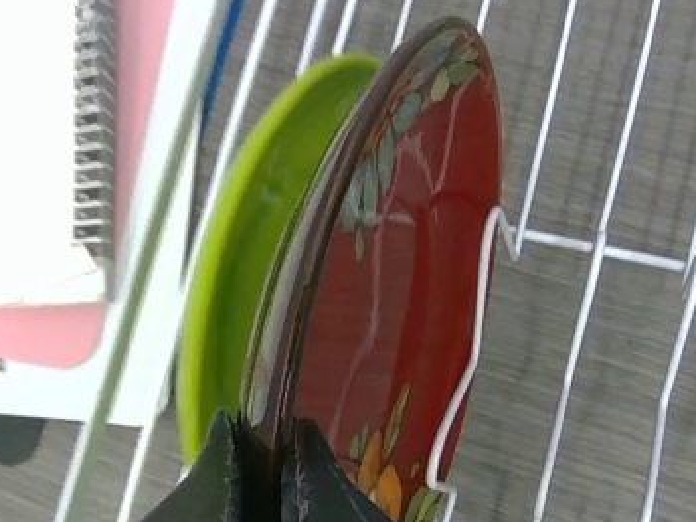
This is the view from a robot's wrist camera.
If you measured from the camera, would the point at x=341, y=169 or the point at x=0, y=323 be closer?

the point at x=341, y=169

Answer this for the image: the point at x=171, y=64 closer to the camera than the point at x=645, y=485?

no

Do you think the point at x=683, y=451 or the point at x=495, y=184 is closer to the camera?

the point at x=495, y=184

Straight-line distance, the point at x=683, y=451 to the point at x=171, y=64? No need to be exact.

roughly 253 millimeters

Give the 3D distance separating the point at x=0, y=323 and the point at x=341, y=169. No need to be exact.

roughly 222 millimeters

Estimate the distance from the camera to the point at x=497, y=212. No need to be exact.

roughly 232 millimeters

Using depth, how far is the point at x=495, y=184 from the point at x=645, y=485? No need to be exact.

roughly 135 millimeters

